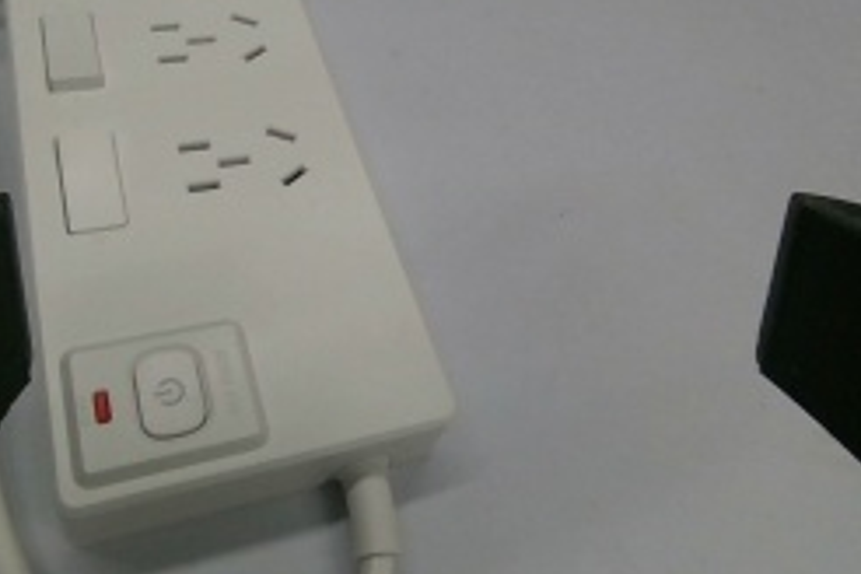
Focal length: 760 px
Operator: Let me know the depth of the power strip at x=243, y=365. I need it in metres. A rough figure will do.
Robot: Its depth is about 0.16 metres.
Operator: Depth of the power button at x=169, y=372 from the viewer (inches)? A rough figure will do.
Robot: Approximately 6 inches.
